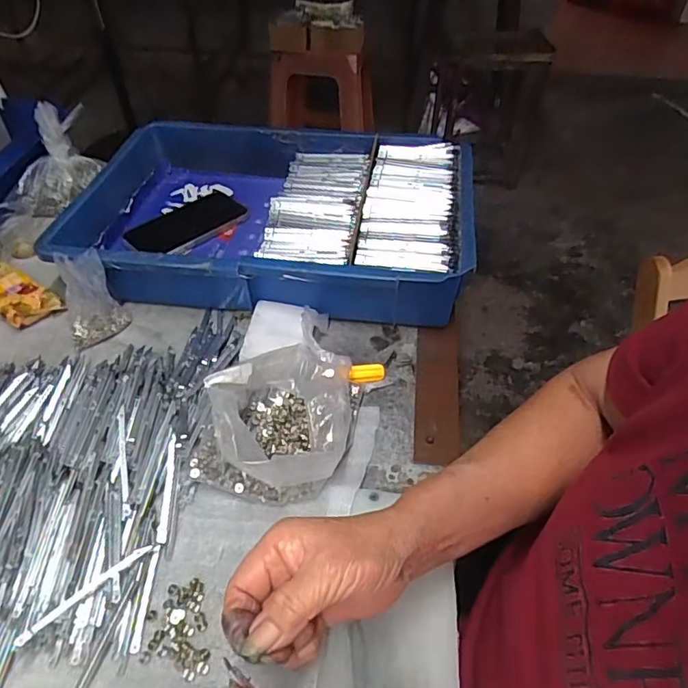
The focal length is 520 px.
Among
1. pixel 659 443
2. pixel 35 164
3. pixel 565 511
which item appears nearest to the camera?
pixel 659 443

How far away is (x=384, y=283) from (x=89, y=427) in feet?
0.90

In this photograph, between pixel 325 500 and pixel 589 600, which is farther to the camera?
pixel 325 500

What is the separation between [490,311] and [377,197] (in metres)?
0.91

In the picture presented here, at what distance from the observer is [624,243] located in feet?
5.17

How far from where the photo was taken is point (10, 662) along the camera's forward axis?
1.075 feet

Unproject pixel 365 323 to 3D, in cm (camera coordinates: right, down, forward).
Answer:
(2.2, -2.1, 53.4)

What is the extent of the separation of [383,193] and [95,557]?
0.43 meters

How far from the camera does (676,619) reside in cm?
20.3

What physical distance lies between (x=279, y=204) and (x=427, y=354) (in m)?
0.24

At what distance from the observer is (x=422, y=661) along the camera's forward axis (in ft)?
1.06

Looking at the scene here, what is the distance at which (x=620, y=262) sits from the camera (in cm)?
143.1

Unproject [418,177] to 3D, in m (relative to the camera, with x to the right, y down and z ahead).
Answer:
(0.084, -0.189, 0.591)

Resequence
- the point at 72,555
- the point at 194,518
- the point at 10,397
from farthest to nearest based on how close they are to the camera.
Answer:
the point at 10,397
the point at 194,518
the point at 72,555

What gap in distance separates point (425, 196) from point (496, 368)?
2.642ft

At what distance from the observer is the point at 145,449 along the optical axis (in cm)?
41.6

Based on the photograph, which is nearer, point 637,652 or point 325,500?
point 637,652

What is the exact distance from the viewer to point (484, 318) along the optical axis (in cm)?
138.2

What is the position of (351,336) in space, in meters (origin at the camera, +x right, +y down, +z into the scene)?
(0.007, -0.008, 0.529)

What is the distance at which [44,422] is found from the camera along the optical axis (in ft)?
1.39

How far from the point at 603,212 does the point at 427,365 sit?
1.49m

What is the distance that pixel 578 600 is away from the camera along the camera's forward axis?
252 millimetres

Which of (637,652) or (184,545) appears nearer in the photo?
(637,652)
